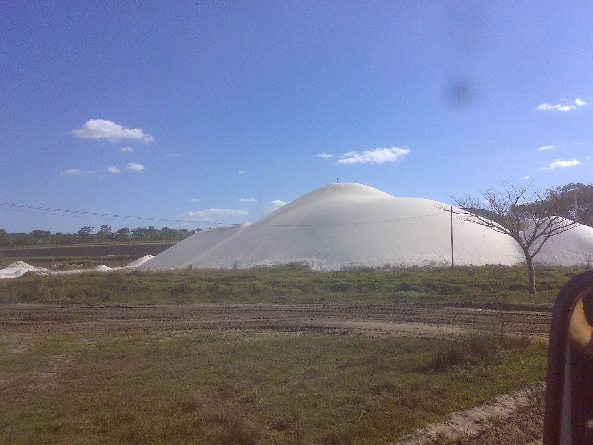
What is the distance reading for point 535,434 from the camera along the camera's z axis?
183 inches

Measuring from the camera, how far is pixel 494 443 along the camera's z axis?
4406 millimetres

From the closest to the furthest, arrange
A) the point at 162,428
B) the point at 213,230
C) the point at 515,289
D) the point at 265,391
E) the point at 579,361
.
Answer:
the point at 579,361, the point at 162,428, the point at 265,391, the point at 515,289, the point at 213,230

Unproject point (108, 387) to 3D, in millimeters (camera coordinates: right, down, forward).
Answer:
(-3065, 2683, 6367)

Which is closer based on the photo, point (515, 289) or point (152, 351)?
point (152, 351)

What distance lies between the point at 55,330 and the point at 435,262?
103 feet

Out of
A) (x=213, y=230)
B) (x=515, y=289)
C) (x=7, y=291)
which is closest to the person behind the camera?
(x=515, y=289)

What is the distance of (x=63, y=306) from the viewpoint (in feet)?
65.2

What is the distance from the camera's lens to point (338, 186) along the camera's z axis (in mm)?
67250

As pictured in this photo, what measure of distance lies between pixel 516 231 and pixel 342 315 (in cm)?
1064

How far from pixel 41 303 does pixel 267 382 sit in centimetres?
2058

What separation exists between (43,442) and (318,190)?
6414 cm

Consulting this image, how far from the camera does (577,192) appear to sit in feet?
139

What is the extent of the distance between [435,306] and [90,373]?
43.2ft

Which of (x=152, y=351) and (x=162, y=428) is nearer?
(x=162, y=428)

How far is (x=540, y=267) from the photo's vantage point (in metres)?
30.5

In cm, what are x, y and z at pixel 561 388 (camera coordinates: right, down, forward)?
(163, 102, 240)

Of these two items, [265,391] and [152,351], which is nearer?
[265,391]

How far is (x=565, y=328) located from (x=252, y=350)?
7212mm

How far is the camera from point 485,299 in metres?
16.6

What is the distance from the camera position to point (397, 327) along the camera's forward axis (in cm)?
1166

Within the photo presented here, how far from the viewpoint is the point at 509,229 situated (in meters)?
18.8

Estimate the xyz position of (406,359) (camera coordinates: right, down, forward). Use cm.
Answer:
(211, 261, 746)
